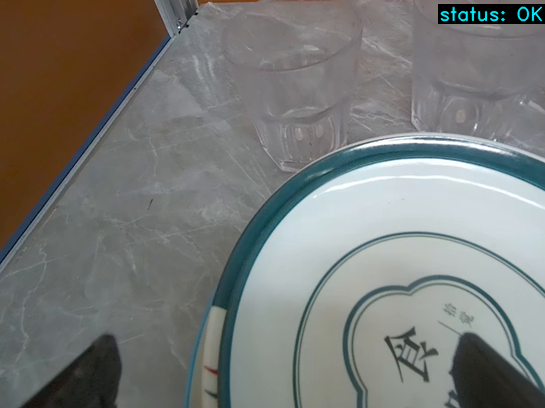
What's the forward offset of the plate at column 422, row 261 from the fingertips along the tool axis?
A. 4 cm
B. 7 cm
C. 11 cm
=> B. 7 cm
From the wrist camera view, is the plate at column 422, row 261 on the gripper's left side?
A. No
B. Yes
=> A. No
